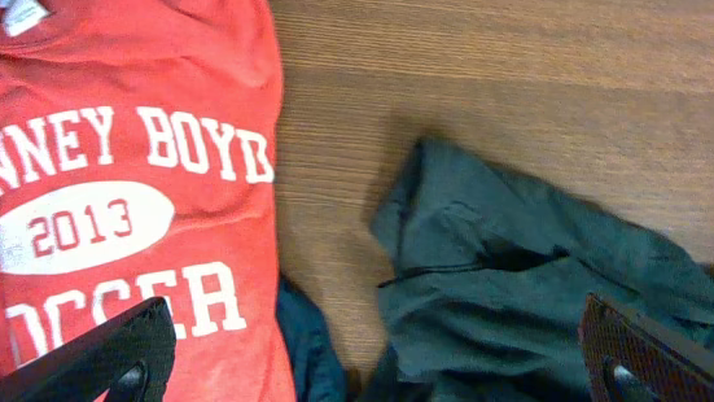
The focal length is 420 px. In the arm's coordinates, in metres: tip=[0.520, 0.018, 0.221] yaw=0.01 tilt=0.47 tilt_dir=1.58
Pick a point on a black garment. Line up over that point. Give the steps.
Black garment: at (503, 248)
Where the gripper would land: (378, 217)
Gap right in the picture ≈ 0.095 m
Gap up in the picture ≈ -0.023 m
Picture right, in the arm's axes = (cos(yaw), sin(yaw)) = (cos(0.01), sin(0.01)) = (1.000, 0.010)
Picture up, in the arm's axes = (-sin(yaw), cos(yaw)) = (-0.010, 1.000)
Move = gap right × picture right + gap up × picture up = 0.095 × (1.000, 0.010) + (-0.023) × (-0.010, 1.000) = (0.095, -0.022) m
New position = tip + move = (0.520, 0.018) + (0.095, -0.022) = (0.615, -0.004) m
Distance to move = √(0.095² + (-0.022)²) = 0.098 m
Lined up before moving (within 0.02 m)? 0.098 ≥ 0.02, so no
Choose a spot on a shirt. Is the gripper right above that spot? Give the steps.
Shirt: at (123, 99)
Where the gripper would land: (378, 217)
Gap right in the picture ≈ -0.178 m
Gap up in the picture ≈ 0.083 m
Picture right, in the arm's axes = (cos(yaw), sin(yaw)) = (cos(0.01), sin(0.01)) = (1.000, 0.010)
Picture up, in the arm's axes = (-sin(yaw), cos(yaw)) = (-0.010, 1.000)
Move = gap right × picture right + gap up × picture up = -0.178 × (1.000, 0.010) + 0.083 × (-0.010, 1.000) = (-0.179, 0.081) m
New position = tip + move = (0.520, 0.018) + (-0.179, 0.081) = (0.341, 0.099) m
Distance to move = √((-0.179)² + 0.081²) = 0.196 m
Lined up (within 0.02 m)? 0.196 ≥ 0.02, so no
